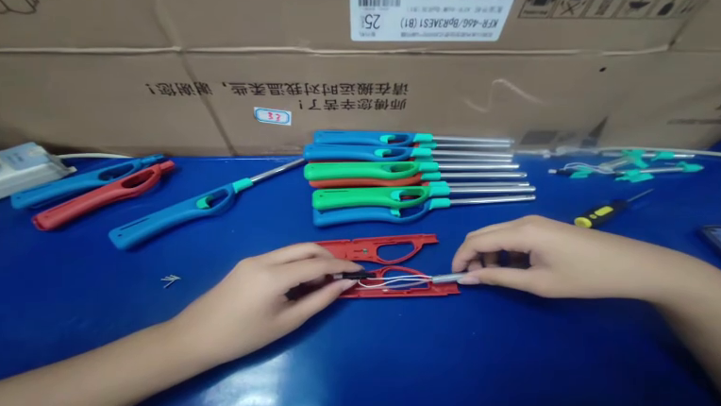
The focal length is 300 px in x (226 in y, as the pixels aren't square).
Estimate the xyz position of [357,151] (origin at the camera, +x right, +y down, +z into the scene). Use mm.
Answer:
(-3, -81, 365)

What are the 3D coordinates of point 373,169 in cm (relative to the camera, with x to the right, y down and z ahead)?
(1.4, -4.9, 33.1)

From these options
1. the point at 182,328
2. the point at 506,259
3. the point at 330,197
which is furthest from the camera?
the point at 330,197

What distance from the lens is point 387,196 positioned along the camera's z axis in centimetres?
33.3

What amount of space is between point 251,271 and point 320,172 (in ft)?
0.513

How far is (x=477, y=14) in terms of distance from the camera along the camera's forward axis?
276mm

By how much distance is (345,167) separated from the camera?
326 millimetres

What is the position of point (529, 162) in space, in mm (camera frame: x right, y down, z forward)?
(240, -77, 425)

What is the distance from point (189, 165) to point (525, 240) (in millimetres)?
422

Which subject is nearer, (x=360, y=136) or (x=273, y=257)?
(x=273, y=257)

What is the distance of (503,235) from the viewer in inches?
8.77

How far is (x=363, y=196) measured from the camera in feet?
1.079

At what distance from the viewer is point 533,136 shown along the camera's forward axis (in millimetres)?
428

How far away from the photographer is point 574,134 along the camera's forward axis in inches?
17.08

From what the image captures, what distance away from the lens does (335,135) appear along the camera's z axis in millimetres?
386

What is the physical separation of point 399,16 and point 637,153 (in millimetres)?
418

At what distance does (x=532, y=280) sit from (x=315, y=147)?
0.281 metres

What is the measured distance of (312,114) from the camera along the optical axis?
37.9 centimetres

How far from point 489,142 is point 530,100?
0.275 feet

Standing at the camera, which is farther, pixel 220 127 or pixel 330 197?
pixel 220 127

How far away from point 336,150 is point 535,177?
26.8 cm

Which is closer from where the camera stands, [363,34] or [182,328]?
[182,328]

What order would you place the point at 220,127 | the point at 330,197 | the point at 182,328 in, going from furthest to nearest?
the point at 220,127, the point at 330,197, the point at 182,328
